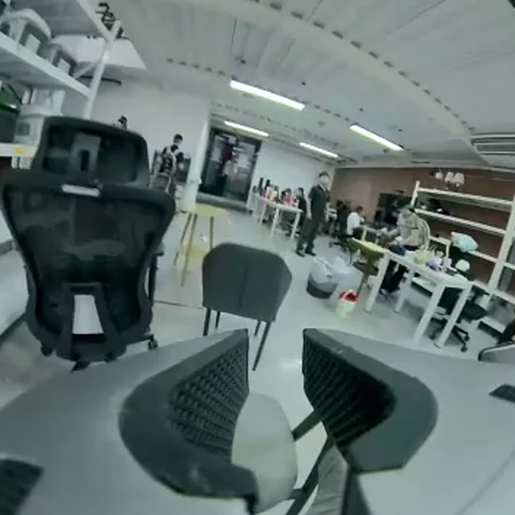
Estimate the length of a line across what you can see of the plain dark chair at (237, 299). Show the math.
Real span ≈ 39.4 cm
Edges: (202, 285), (276, 316)
Span in pixels = sqrt((276 - 202)^2 + (316 - 285)^2) = 80 px
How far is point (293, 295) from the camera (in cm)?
241.6
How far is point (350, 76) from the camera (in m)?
2.673
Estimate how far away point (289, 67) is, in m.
2.894
